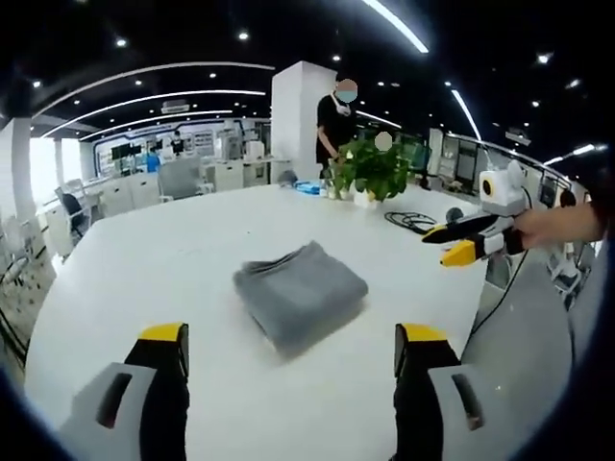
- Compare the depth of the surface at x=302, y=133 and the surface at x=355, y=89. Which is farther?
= surface at x=302, y=133
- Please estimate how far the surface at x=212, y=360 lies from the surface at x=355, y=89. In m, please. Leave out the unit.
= 1.99
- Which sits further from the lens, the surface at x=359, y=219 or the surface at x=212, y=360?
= surface at x=359, y=219
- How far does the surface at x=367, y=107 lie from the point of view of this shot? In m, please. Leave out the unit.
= 4.81
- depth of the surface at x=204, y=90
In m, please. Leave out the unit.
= 3.82
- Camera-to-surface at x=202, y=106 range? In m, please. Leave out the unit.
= 4.94
